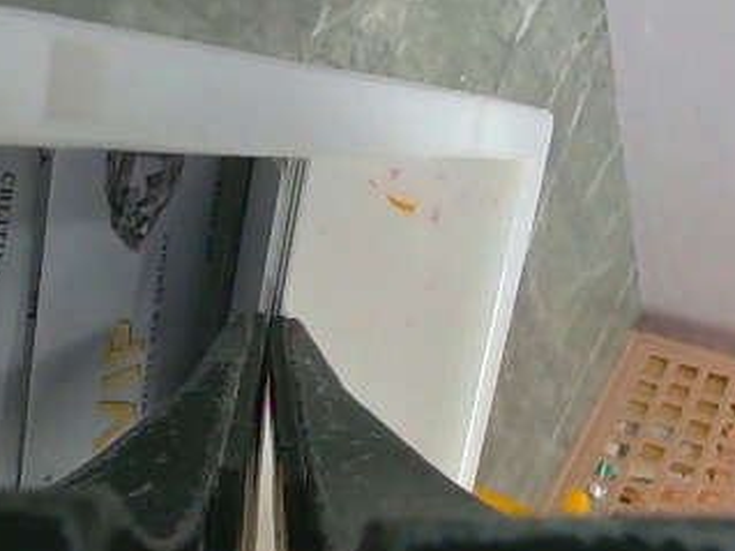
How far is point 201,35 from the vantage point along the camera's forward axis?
0.200 metres

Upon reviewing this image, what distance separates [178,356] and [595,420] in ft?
1.676

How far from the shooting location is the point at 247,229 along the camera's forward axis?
18.5 cm

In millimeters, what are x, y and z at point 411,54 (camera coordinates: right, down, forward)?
(14, -72, 291)

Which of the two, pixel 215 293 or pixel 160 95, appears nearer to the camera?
pixel 160 95

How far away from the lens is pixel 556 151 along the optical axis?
0.446 metres

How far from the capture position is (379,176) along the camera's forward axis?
17.6 cm

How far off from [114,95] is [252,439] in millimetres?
38

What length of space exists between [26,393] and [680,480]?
0.534 meters

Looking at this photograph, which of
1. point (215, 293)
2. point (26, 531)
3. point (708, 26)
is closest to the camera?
point (26, 531)

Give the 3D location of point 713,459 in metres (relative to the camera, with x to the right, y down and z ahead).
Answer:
(0.224, 0.120, 0.622)

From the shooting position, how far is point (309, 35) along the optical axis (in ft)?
0.782

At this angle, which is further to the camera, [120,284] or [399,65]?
[399,65]

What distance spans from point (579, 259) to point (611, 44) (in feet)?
0.402

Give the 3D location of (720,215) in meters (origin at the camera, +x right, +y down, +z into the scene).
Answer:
(0.218, -0.038, 0.584)

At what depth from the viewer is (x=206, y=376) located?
110mm

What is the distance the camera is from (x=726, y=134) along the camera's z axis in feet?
1.686

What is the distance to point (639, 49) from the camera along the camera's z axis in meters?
0.480

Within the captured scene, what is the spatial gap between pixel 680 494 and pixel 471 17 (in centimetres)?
39.7

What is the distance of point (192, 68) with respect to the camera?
3.88 inches

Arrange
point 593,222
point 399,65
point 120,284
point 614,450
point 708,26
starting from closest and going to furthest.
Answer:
point 120,284 < point 399,65 < point 708,26 < point 593,222 < point 614,450

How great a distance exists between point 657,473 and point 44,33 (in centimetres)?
59.8

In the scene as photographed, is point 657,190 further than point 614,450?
No
